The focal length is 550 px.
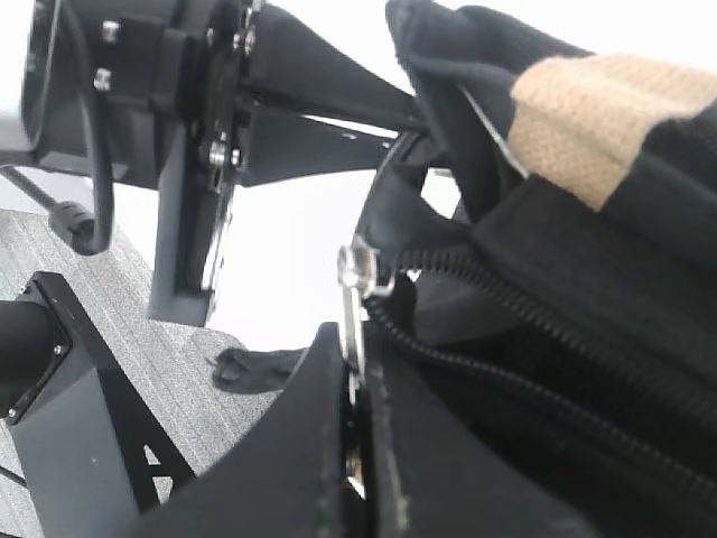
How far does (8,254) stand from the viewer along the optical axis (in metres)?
1.872

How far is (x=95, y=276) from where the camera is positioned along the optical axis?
1535 millimetres

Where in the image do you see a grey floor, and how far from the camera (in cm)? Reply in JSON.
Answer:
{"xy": [169, 393], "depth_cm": 135.2}

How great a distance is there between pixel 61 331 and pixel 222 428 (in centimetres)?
88.3

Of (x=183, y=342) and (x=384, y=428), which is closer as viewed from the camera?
(x=384, y=428)

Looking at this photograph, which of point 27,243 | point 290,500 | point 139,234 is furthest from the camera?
point 27,243

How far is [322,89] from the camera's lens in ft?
0.594

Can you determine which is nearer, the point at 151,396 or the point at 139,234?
the point at 139,234

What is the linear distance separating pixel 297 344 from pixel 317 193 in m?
0.107

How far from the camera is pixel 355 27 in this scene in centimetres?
37.8

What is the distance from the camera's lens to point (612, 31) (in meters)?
0.296

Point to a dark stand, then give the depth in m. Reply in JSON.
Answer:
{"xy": [67, 448], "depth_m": 0.428}

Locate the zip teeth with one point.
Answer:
(542, 324)

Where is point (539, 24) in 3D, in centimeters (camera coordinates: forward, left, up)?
(31.5, -10.2, 12.8)

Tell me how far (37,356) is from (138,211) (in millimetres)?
141

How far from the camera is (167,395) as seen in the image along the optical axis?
135.6 cm

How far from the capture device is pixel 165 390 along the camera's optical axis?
136.1 centimetres

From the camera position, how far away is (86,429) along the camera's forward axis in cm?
41.9

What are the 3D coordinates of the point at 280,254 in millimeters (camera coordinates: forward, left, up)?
(396, 58, -5)
